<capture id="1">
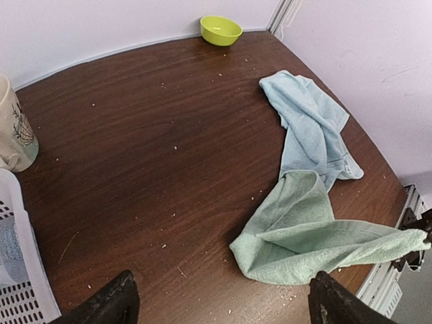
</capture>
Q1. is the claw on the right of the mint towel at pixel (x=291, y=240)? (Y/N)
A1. N

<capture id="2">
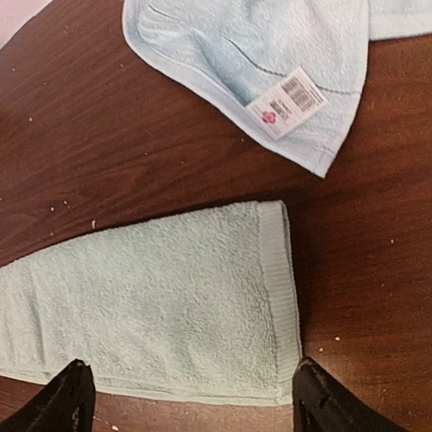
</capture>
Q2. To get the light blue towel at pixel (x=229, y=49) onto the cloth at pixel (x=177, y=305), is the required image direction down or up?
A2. down

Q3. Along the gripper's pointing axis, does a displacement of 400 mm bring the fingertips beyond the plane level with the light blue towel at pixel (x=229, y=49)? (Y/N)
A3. Y

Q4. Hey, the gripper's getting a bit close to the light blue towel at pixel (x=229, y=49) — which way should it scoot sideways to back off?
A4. left

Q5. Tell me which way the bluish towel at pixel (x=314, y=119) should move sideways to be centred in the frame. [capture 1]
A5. left

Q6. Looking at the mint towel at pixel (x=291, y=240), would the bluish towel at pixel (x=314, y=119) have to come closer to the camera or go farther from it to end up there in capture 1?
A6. closer

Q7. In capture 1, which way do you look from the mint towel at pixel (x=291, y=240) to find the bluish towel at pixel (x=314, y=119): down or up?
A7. up

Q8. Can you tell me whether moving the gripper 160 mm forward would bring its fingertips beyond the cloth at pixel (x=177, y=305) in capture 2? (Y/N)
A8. Y

